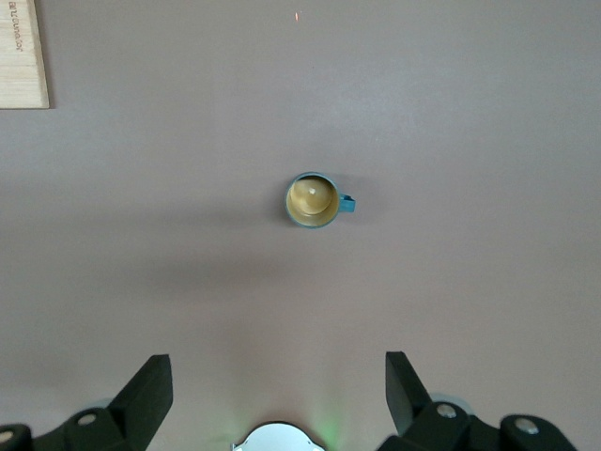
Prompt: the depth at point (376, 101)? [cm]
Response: 59.6 cm.

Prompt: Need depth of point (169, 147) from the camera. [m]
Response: That's 0.619 m.

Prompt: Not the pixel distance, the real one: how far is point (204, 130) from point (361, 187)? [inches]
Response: The distance is about 11.1 in.

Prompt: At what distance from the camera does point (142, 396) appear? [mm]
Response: 123 mm or so.

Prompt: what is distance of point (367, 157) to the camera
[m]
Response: 0.615 m from the camera.

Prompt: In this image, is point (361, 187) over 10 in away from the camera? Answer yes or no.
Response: yes

